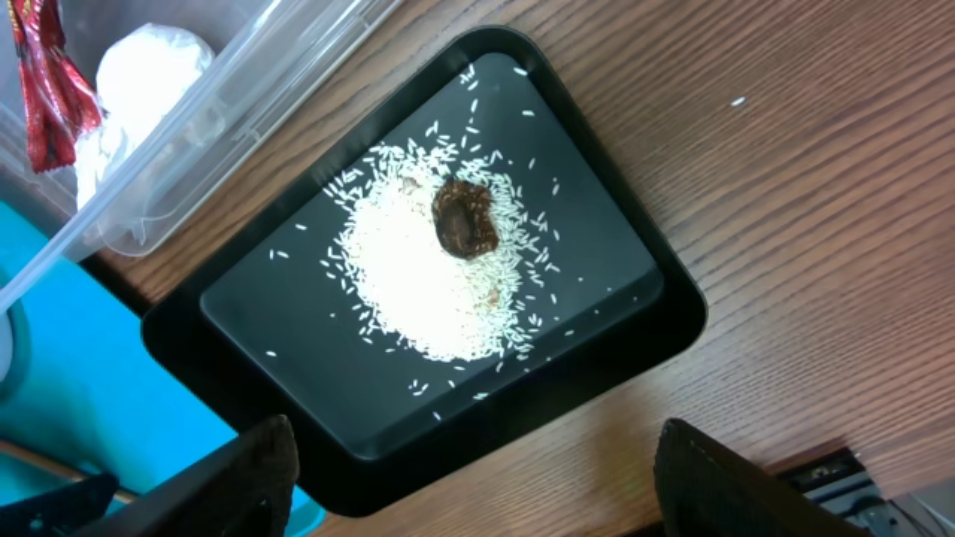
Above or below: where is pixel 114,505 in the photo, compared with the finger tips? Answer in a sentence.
Pixel 114,505 appears below the finger tips in the photo.

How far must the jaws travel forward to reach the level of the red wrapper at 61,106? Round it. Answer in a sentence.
The axial distance from the jaws to the red wrapper at 61,106 is 17 cm.

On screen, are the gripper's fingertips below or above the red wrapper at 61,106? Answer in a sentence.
The gripper's fingertips appear below the red wrapper at 61,106 in the image.

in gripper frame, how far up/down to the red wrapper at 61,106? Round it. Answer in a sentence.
The up/down move of the end effector in its own frame that lines it up with the red wrapper at 61,106 is 5 cm up.

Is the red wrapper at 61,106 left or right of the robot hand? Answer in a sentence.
The red wrapper at 61,106 lies to the gripper's left.

